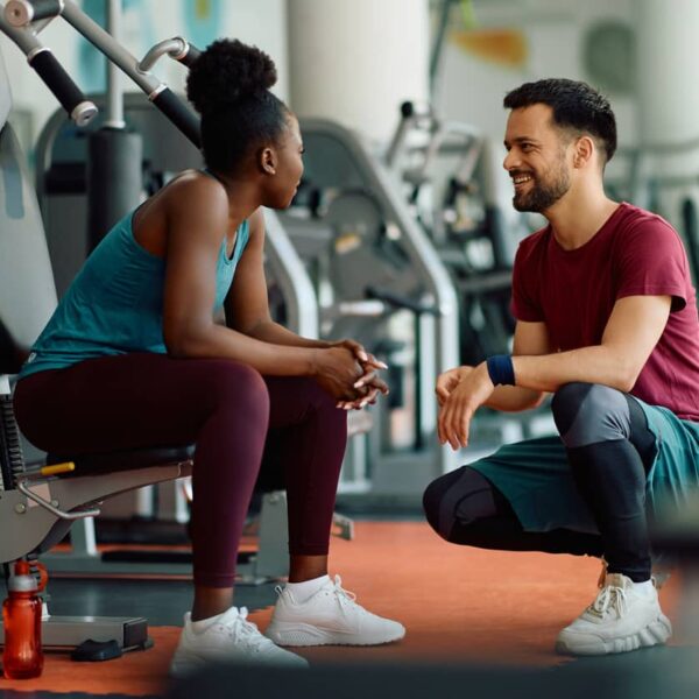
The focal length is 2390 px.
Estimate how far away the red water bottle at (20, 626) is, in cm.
362.5
